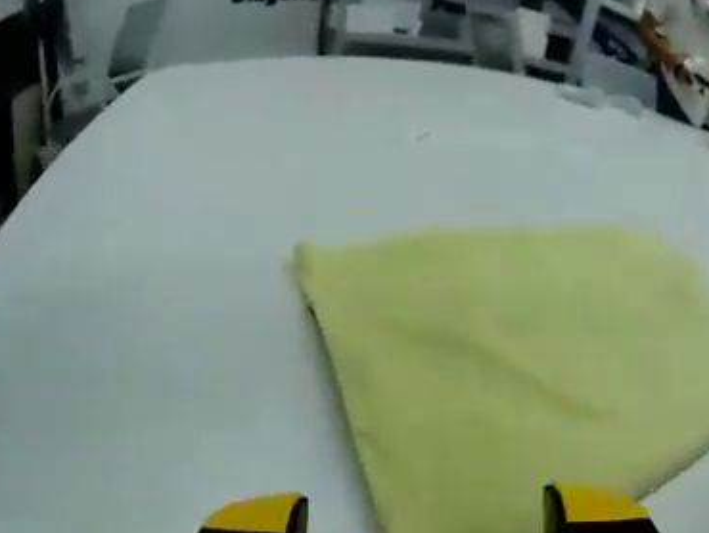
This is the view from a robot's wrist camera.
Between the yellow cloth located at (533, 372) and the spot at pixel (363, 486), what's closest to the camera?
the spot at pixel (363, 486)
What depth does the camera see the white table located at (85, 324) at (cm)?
21.5 cm
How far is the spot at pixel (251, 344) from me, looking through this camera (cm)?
21.3 cm
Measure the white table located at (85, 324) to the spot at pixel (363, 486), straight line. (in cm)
19.3 cm
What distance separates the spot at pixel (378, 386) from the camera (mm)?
193 mm
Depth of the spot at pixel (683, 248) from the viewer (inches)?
13.4 in
